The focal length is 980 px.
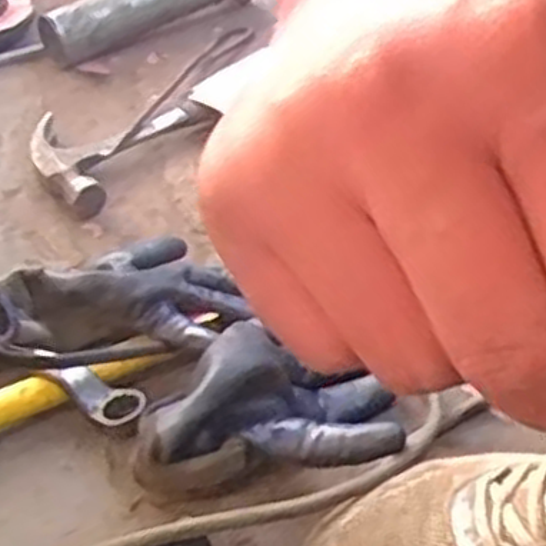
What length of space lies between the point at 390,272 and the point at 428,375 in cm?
2.3

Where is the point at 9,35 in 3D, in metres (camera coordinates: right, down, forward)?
(-0.282, -0.254, 1.015)

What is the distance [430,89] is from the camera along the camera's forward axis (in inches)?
6.93

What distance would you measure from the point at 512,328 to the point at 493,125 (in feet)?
0.119

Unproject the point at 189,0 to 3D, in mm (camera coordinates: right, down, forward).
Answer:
(-90, -293, 1027)

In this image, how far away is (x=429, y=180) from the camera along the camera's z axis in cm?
17.7

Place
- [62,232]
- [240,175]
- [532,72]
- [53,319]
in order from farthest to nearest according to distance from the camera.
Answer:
[62,232] > [53,319] > [240,175] > [532,72]

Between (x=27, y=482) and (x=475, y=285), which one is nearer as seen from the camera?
(x=475, y=285)

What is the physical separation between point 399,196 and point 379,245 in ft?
0.044

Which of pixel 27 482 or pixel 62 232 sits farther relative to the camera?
pixel 62 232

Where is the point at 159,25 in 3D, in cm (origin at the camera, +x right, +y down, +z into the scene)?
(-12.0, -26.3, 101.4)

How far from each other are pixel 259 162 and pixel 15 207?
654mm

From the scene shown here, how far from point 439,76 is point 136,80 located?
83.8 centimetres

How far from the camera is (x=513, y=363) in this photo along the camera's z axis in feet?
0.584

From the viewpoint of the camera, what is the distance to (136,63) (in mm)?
994

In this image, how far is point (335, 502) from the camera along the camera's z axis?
21.09 inches

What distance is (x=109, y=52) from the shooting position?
3.235 feet

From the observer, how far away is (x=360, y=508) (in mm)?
523

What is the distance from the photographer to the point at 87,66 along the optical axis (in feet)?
3.207

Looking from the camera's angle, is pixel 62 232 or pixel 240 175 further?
pixel 62 232

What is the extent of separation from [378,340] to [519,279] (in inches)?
1.28

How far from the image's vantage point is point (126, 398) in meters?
0.622

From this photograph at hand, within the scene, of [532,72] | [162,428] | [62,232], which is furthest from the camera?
[62,232]
